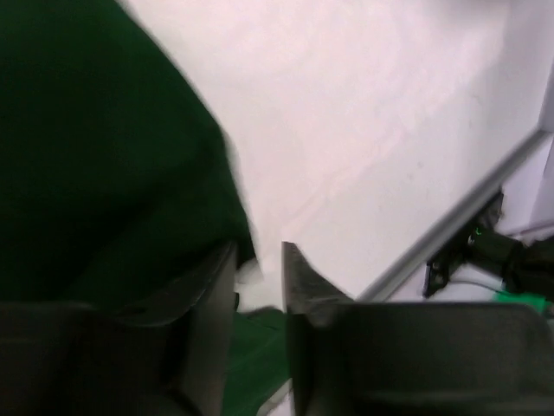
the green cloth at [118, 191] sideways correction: Left 2 inches
